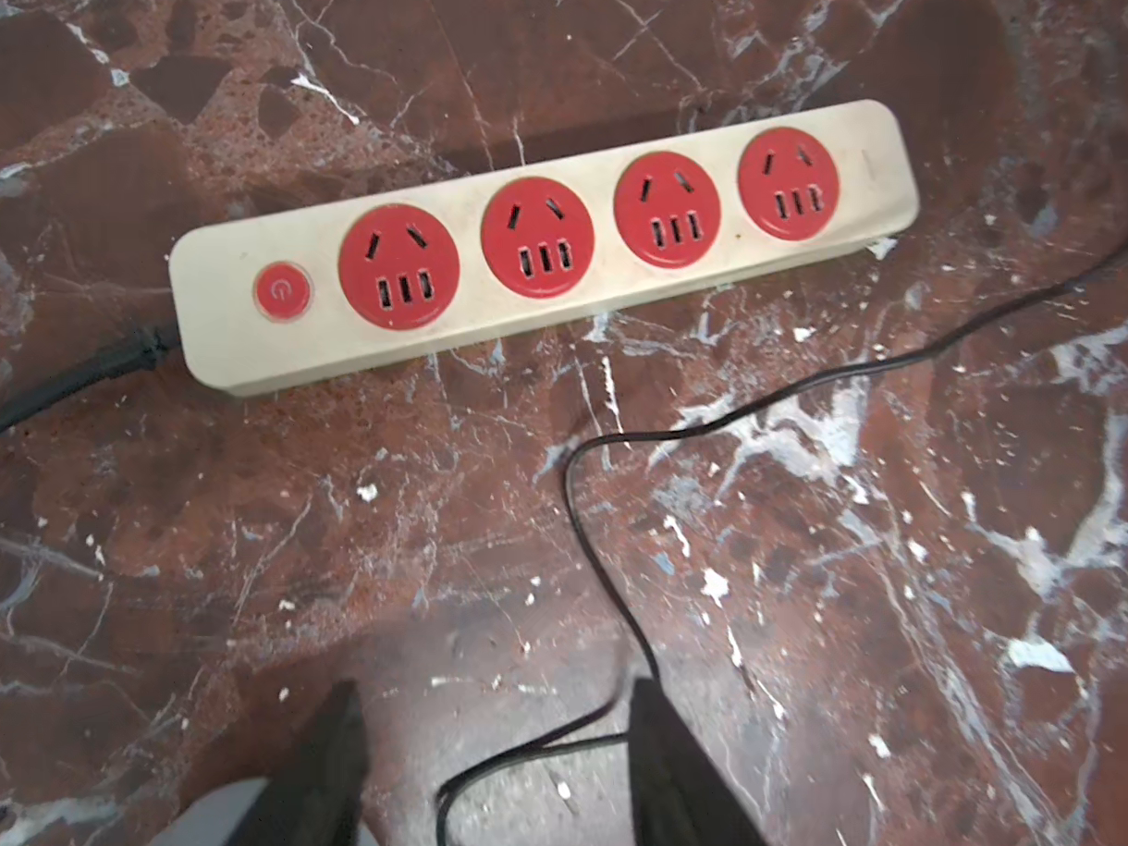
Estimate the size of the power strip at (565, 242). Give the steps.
Actual size ≈ 24.9 cm
Opposite edges: (178, 320), (911, 174)
Apparent size = √((911 − 178)² + (320 − 174)²) = 747 px
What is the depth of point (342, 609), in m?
0.206
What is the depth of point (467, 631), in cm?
21.1
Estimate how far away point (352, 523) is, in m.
0.210
